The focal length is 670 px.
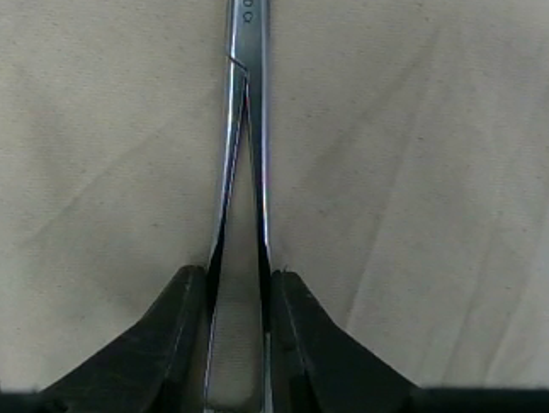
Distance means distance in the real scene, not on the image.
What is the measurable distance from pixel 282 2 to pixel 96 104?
44mm

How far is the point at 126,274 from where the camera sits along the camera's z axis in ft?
0.493

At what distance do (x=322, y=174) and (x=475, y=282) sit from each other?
0.046 metres

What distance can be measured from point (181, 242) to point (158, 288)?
1.2 cm

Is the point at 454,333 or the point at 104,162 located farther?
the point at 454,333

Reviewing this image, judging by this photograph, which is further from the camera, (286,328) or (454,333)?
(454,333)

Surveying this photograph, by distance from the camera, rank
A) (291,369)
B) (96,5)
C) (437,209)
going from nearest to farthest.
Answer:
(291,369) < (96,5) < (437,209)

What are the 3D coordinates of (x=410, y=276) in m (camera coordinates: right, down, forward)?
(0.031, 0.016, 0.157)

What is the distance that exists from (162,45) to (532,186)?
88 mm

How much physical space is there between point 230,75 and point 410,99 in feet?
0.131

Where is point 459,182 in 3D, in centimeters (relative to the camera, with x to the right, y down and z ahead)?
(4.1, -0.5, 15.2)

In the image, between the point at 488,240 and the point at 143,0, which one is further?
the point at 488,240

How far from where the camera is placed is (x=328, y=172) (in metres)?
0.148

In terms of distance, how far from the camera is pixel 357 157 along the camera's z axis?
0.148 metres

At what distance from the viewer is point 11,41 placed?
13.3 centimetres

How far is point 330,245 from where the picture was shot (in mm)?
153

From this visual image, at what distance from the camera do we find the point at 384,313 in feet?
0.523

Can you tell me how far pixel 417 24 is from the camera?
5.50 inches

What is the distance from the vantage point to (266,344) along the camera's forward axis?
0.152 metres

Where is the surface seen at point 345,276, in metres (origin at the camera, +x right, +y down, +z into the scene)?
(0.016, 0.016, 0.156)

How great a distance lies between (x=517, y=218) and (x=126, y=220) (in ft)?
0.291

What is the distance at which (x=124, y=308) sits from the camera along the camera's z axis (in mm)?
153

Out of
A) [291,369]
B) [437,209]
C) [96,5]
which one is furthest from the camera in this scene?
[437,209]
